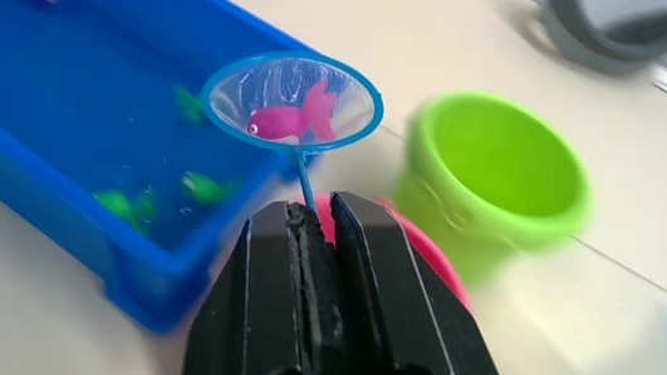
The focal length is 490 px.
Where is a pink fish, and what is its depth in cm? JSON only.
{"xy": [280, 122], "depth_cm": 20.3}
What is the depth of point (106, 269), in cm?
27.2
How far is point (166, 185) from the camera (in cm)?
31.5
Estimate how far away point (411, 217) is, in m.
0.300
